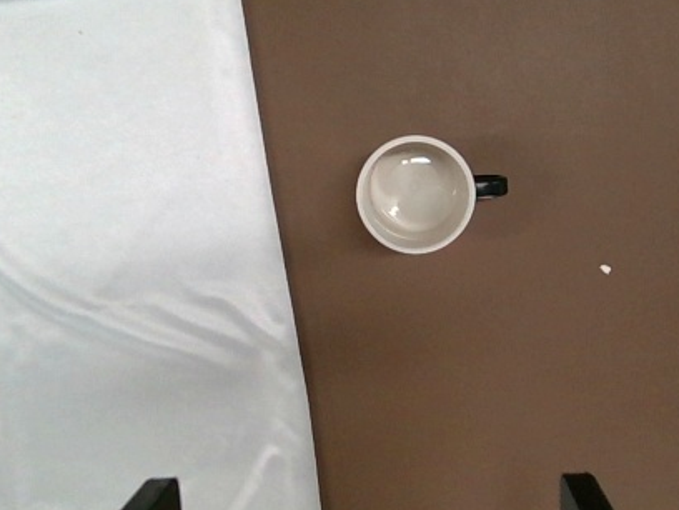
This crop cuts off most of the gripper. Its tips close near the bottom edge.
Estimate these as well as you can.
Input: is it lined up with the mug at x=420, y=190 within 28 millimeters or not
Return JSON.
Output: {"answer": false}
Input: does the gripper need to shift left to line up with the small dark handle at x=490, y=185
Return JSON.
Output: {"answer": false}
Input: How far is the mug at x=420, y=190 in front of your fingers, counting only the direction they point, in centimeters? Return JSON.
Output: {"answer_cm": 43.9}
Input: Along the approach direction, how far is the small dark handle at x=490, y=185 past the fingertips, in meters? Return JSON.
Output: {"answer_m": 0.415}
